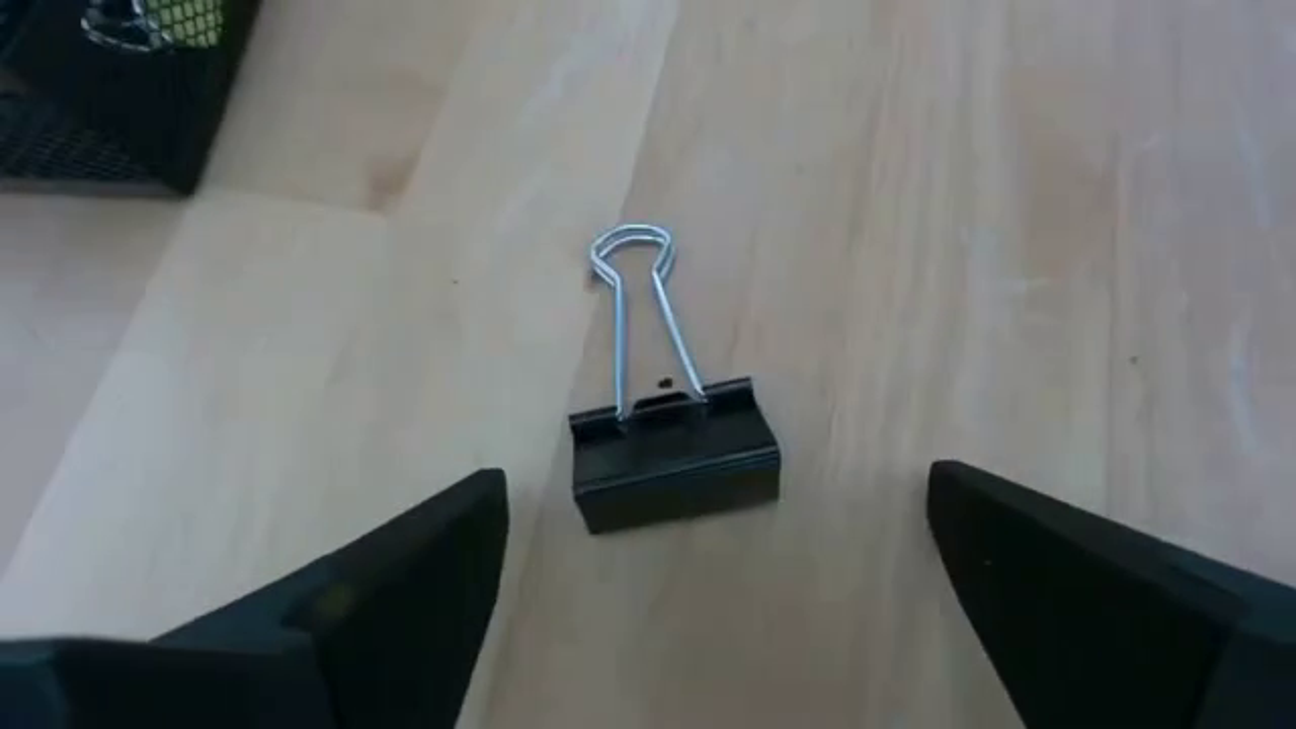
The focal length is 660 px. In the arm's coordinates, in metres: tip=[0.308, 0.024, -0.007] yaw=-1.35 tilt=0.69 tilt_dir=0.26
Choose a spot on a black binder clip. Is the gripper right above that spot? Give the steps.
Black binder clip: at (677, 456)
Spot straight below the gripper: (713, 485)
Offset right in the picture: about -0.006 m
Offset up in the picture: about 0.004 m
Picture right, in the arm's axes = (cos(yaw), sin(yaw)) = (cos(-1.35), sin(-1.35)) = (0.219, -0.976)
Picture up, in the arm's axes = (-sin(yaw), cos(yaw)) = (0.976, 0.219)
Move = offset right * picture right + offset up * picture up = -0.006 * (0.219, -0.976) + 0.004 * (0.976, 0.219) = (0.003, 0.007) m
Target = tip + move = (0.308, 0.024) + (0.003, 0.007) = (0.311, 0.031) m
Length of the move = sqrt(0.003^2 + 0.007^2) = 0.008 m
Lined up (within 0.02 m)? 0.008 < 0.02, so yes
